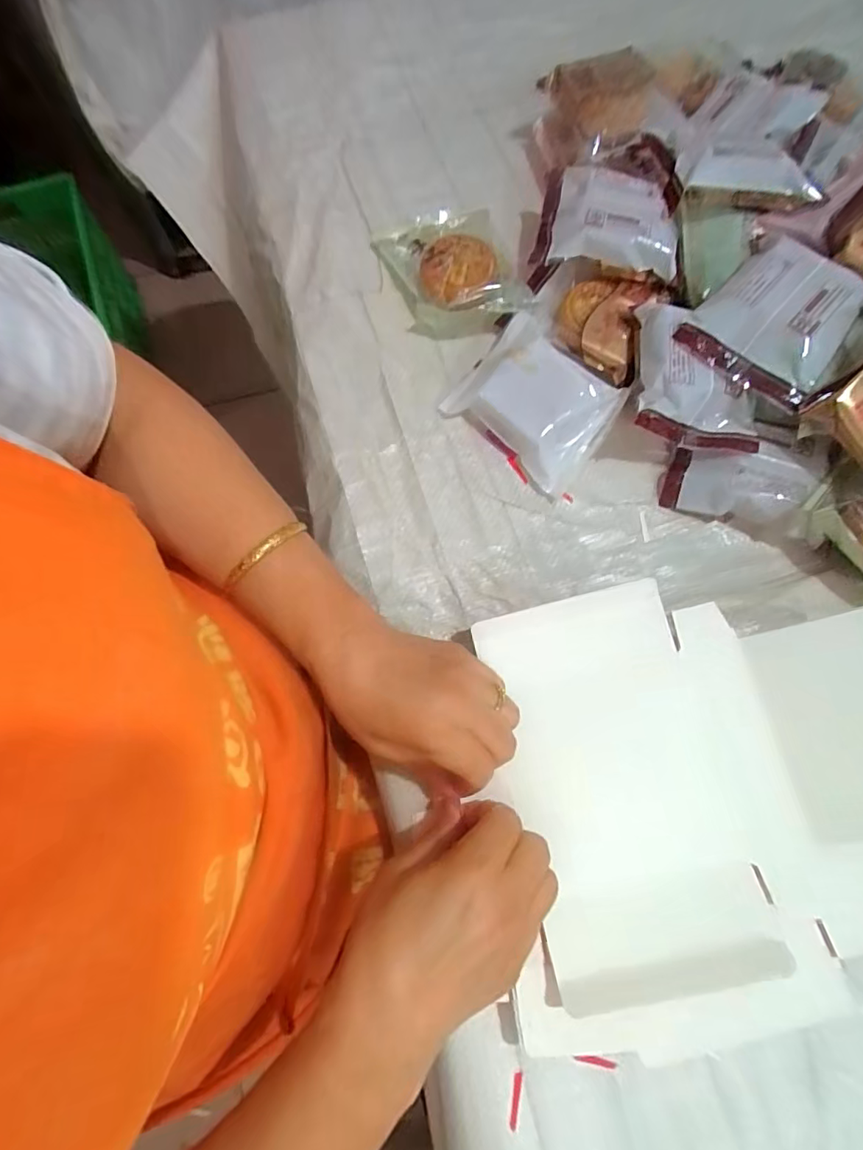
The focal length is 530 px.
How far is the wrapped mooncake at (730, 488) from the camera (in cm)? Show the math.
Edges: (665, 469), (817, 489)
Physical span ≈ 11.8 cm
Span in pixels = √((817 − 665)² + (489 − 469)²) = 153 px
Depth = focal length × physical span / span in pixels = 530 × 11.8 / 153 = 40.9 cm
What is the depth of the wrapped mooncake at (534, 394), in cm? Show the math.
Edges: (478, 360), (594, 449)
Physical span ≈ 11.9 cm
Span in pixels = √((594 − 478)² + (449 − 360)²) = 146 px
Depth = focal length × physical span / span in pixels = 530 × 11.9 / 146 = 43.2 cm
